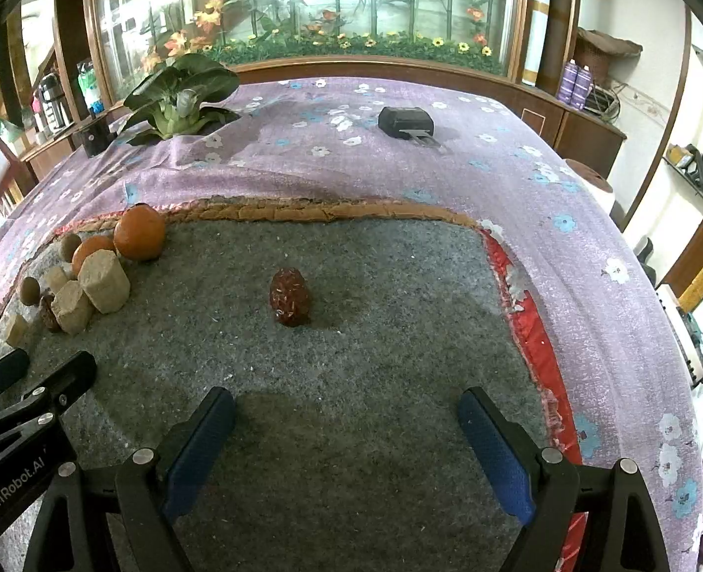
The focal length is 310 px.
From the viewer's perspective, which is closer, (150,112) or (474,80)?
(150,112)

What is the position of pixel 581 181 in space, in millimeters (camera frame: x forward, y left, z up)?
(247, -248, 118)

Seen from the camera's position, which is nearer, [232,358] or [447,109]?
[232,358]

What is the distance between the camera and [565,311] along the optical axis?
0.451 feet

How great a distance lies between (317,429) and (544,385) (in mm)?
98

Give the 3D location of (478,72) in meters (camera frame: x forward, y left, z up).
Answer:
(0.954, -0.524, 0.893)

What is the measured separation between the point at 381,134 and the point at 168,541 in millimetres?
338

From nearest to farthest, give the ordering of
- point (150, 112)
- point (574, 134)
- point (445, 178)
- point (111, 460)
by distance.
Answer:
1. point (111, 460)
2. point (445, 178)
3. point (150, 112)
4. point (574, 134)

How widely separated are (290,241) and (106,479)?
0.143m

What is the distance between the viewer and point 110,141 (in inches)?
14.16

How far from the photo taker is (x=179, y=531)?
0.071 meters

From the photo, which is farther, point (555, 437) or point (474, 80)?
point (474, 80)

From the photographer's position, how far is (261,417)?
0.106 metres

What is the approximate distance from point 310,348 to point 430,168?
19.1 cm

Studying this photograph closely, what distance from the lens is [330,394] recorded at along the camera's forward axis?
0.370 ft

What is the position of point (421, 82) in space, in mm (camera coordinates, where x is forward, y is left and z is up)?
(987, -276, 807)

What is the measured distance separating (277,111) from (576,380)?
42.8 centimetres

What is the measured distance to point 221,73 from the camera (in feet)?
0.912

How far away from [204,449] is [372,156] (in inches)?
9.89

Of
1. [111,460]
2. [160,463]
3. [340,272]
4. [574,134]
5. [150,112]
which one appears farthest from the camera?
[574,134]

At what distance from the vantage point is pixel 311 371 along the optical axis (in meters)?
0.119

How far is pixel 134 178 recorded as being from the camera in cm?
21.2

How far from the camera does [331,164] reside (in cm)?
24.2
